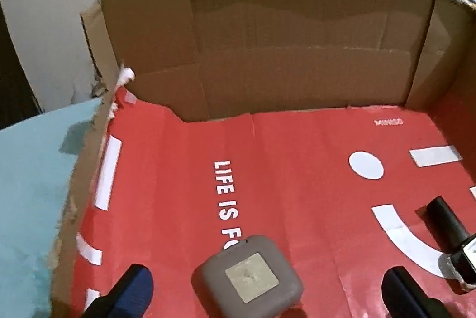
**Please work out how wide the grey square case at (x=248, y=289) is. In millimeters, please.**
Around 46 mm, I'd say.

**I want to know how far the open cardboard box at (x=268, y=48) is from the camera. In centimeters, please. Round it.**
I'd say 21 cm.

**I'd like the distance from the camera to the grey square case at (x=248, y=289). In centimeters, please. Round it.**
Approximately 14 cm.

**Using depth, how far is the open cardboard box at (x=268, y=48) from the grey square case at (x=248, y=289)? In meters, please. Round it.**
That's roughly 0.18 m.

